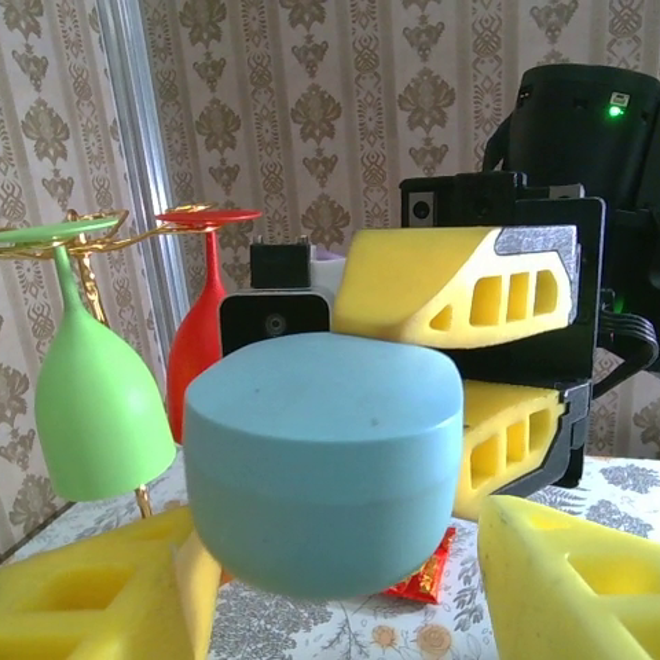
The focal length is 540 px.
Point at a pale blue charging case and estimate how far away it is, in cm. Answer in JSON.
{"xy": [323, 436], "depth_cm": 5.9}
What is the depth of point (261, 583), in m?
0.066
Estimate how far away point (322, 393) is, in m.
0.071
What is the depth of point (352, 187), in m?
0.694
